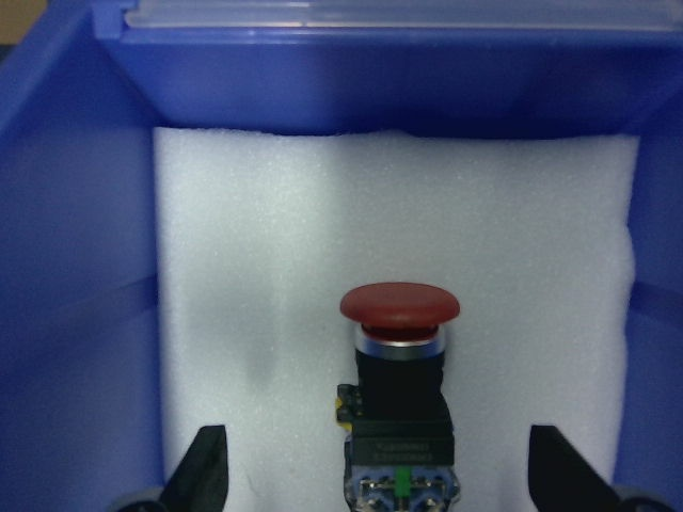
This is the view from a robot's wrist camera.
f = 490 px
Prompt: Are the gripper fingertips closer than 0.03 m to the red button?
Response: no

